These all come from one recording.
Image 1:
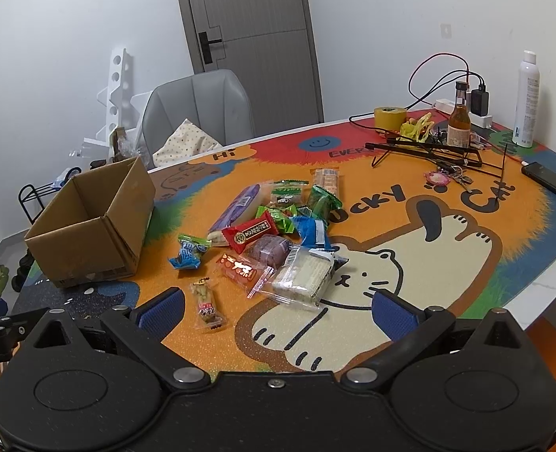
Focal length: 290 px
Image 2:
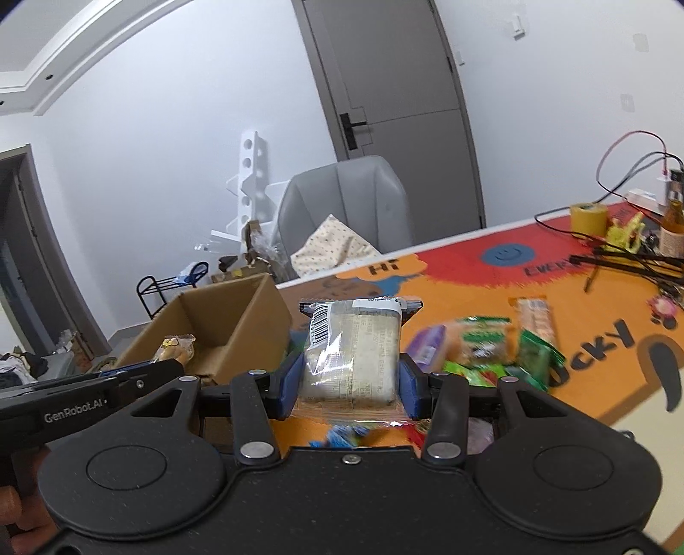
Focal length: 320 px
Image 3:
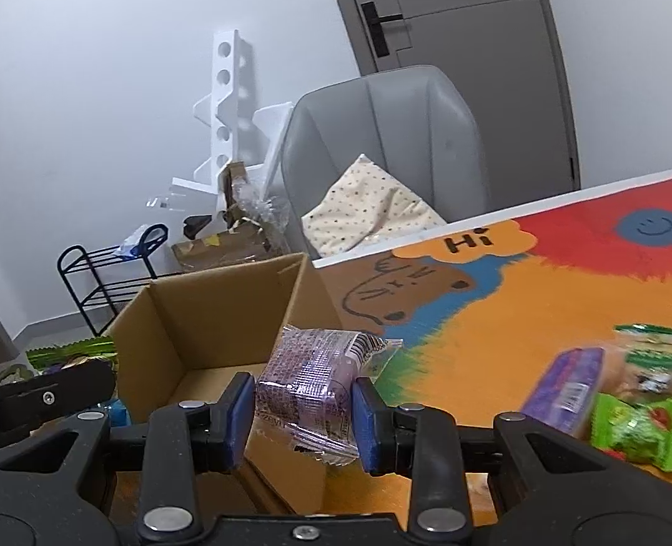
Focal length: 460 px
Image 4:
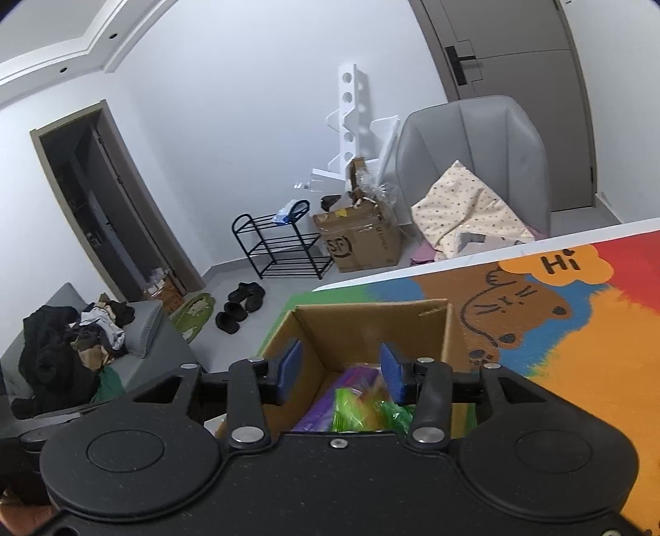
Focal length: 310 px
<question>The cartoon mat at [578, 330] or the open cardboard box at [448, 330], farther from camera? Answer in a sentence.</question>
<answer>In this photo, of the cartoon mat at [578, 330] and the open cardboard box at [448, 330], the more distant one is the cartoon mat.</answer>
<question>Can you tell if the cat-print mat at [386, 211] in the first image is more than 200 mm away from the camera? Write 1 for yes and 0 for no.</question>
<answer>1</answer>
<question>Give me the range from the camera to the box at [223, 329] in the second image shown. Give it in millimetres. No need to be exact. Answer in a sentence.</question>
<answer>The box at [223, 329] in the second image shown sits 439 mm from the camera.</answer>
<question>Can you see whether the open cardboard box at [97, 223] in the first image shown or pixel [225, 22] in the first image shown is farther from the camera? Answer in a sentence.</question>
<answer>In terms of distance to the camera, between the open cardboard box at [97, 223] in the first image shown and pixel [225, 22] in the first image shown the larger belongs to pixel [225, 22] in the first image shown.</answer>
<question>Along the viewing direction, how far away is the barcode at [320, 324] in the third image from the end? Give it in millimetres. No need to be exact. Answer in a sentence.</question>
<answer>From where the picture was taken, the barcode at [320, 324] in the third image from the end is about 145 mm away.</answer>
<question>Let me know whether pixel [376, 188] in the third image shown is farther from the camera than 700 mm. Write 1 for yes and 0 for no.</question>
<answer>1</answer>
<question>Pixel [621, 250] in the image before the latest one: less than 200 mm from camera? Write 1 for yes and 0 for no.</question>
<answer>0</answer>
